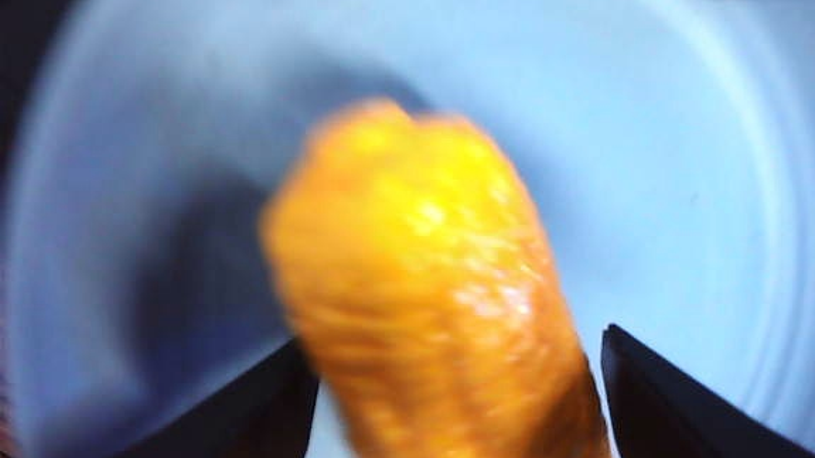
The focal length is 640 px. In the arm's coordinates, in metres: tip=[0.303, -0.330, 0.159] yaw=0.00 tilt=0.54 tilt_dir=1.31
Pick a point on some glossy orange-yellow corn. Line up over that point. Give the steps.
Glossy orange-yellow corn: at (423, 304)
Where the gripper would land: (468, 345)
Gap right in the image: about -0.010 m
Gap up in the image: about 0.008 m
Image right, in the arm's axes = (cos(yaw), sin(yaw)) = (cos(0.00), sin(0.00)) = (1.000, 0.000)
Image up, in the arm's axes = (-sin(yaw), cos(yaw)) = (0.000, 1.000)
Move = gap right * image right + gap up * image up = -0.010 * (1.000, 0.000) + 0.008 * (0.000, 1.000) = (-0.010, 0.008) m
Target = tip + move = (0.303, -0.330) + (-0.010, 0.008) = (0.293, -0.322) m
Length of the move = sqrt((-0.010)^2 + 0.008^2) = 0.013 m
Lined up already (within 0.02 m)? 0.013 < 0.02, so yes
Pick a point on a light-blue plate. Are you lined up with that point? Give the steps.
Light-blue plate: at (708, 163)
Where the gripper would land: (468, 345)
Gap right in the image: about 0.084 m
Gap up in the image: about 0.049 m
Image right, in the arm's axes = (cos(yaw), sin(yaw)) = (cos(0.00), sin(0.00)) = (1.000, 0.000)
Image up, in the arm's axes = (-sin(yaw), cos(yaw)) = (0.000, 1.000)
Move = gap right * image right + gap up * image up = 0.084 * (1.000, 0.000) + 0.049 * (0.000, 1.000) = (0.084, 0.049) m
Target = tip + move = (0.303, -0.330) + (0.084, 0.049) = (0.387, -0.281) m
Length of the move = sqrt(0.084^2 + 0.049^2) = 0.097 m
Lined up (within 0.02 m)? 0.097 >= 0.02, so no
